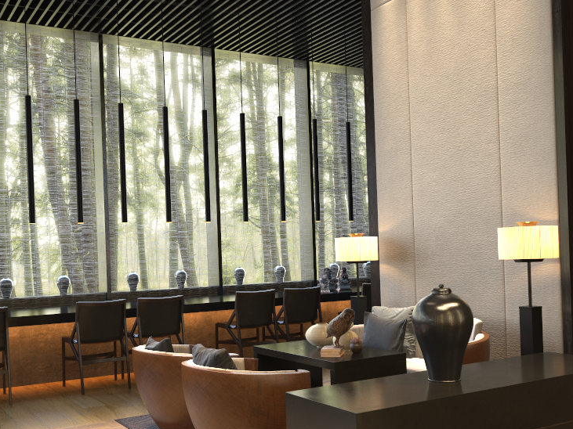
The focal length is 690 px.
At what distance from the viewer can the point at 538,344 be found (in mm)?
4503

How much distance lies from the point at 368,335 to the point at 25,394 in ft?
10.4

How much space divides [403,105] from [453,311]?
2.99m

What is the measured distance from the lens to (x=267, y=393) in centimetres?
358

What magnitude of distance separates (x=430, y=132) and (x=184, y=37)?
4.21 m

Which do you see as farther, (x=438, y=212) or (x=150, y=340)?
(x=438, y=212)

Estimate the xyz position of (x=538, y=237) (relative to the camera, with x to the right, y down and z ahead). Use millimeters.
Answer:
(1588, 148, 4396)

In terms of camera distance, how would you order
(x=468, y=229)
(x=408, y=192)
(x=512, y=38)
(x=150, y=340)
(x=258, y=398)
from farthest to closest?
(x=408, y=192)
(x=468, y=229)
(x=512, y=38)
(x=150, y=340)
(x=258, y=398)

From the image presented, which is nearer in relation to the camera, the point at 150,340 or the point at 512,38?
the point at 150,340

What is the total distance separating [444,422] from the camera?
311cm

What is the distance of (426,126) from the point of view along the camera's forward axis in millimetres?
5803

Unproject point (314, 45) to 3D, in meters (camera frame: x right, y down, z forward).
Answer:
(0.37, -2.23, 9.29)

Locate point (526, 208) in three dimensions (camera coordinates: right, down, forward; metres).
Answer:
(1.69, -0.04, 4.92)

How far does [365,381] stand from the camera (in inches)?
140

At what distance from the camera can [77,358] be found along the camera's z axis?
6.17 m

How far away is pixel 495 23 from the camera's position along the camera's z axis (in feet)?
17.0

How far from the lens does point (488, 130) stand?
523 centimetres

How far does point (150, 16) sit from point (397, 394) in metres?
6.13

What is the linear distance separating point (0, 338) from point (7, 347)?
102 millimetres

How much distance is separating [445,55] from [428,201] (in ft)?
3.85

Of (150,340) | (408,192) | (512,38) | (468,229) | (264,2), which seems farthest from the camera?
(264,2)

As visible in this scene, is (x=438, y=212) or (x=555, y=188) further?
(x=438, y=212)

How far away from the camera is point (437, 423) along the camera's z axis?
309cm
